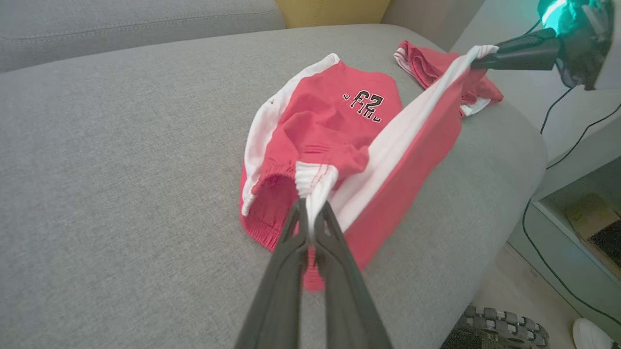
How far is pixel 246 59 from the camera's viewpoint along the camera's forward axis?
13.09 inches

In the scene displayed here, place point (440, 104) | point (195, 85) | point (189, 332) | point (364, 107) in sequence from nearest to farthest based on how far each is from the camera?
point (189, 332) → point (440, 104) → point (195, 85) → point (364, 107)

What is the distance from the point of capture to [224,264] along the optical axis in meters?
0.176

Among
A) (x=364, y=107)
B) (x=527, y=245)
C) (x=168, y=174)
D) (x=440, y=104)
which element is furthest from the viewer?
(x=527, y=245)

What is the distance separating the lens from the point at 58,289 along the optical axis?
140 millimetres

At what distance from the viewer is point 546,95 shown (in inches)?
28.66

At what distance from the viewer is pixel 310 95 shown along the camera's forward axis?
267 mm

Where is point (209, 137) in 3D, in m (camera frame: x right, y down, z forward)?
(-0.099, -0.036, 0.235)

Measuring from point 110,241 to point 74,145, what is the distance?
3.93 inches

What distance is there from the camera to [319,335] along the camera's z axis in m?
0.172

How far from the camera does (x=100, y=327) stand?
0.137 m

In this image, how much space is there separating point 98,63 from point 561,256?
1.039 meters

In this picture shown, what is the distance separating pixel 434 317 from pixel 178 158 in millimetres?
279

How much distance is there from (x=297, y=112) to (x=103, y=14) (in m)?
0.394

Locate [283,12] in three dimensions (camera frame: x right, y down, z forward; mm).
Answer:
(-72, -426, 636)

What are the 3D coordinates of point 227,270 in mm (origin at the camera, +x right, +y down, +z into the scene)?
(-62, 72, 175)

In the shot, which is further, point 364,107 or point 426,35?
point 426,35

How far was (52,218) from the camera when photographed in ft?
0.530

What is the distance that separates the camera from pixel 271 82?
1.013ft

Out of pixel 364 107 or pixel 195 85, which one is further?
pixel 364 107

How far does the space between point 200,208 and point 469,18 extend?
0.993 meters

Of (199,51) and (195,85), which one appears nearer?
(195,85)

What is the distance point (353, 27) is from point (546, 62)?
0.411 m
